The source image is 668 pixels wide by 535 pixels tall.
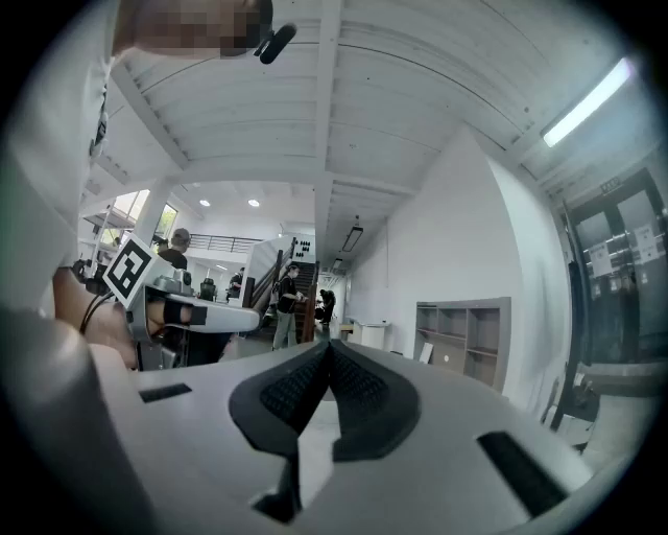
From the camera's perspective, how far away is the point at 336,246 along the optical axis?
4.55 meters

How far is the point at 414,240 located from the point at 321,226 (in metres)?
1.86

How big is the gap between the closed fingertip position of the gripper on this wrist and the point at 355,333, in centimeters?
246.6

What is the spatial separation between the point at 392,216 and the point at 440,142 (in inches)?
58.27

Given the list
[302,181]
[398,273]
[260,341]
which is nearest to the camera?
[302,181]

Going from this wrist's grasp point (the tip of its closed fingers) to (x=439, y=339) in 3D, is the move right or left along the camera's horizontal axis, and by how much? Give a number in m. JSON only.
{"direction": "right", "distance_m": 0.991}

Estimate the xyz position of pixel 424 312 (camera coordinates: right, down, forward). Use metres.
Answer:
(0.935, 0.487, 1.489)

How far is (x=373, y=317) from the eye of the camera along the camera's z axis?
3088 millimetres

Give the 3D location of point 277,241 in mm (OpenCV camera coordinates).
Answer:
(-1978, -843, 5030)

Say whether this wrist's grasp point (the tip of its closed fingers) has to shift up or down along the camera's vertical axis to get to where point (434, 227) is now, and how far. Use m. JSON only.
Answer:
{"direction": "up", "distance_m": 0.488}

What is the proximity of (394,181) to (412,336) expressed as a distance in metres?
1.97

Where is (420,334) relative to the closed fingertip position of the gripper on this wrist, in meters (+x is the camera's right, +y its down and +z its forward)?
(0.891, 0.661, 1.343)

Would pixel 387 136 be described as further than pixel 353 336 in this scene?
No

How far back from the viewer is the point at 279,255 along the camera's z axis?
5299 millimetres

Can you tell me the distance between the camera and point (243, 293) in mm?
3090

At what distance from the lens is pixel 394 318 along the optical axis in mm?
2224

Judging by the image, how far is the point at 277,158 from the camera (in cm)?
168.1

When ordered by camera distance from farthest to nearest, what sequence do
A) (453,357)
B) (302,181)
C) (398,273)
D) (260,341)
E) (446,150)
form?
(260,341), (398,273), (302,181), (446,150), (453,357)

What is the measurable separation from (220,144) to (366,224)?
2.85 meters

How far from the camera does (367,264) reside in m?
3.93

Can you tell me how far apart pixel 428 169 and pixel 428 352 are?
2.11 meters

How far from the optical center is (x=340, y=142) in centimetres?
147.5

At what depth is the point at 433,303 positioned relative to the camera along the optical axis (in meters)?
1.38

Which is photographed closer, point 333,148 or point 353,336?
point 333,148

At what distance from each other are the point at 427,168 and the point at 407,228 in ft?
2.79

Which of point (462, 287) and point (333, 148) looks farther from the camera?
point (333, 148)

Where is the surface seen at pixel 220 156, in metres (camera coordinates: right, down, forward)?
(-1.550, -1.491, 1.553)
